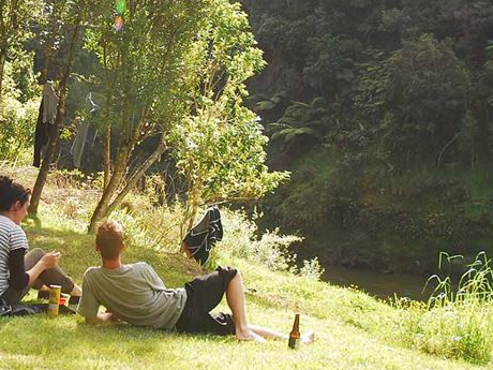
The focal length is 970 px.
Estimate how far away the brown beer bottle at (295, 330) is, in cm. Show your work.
Opposite edges: (298, 312), (292, 348)
Real size ≈ 23.2 cm
Size in the image = sqrt((298 - 292)^2 + (348 - 312)^2) = 36 px
Distance from the camera = focal length * real size / size in the image = 970 * 23.2 / 36 = 625.1 cm
